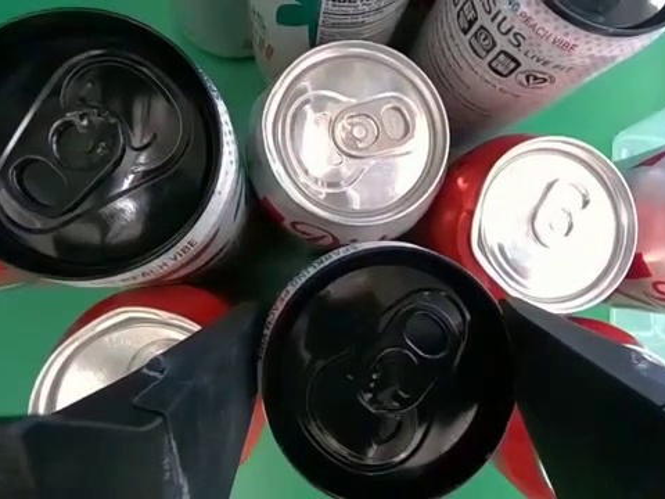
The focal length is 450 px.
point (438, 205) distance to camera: 14.7 centimeters
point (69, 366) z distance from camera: 12.1 centimeters
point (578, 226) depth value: 13.7 centimeters
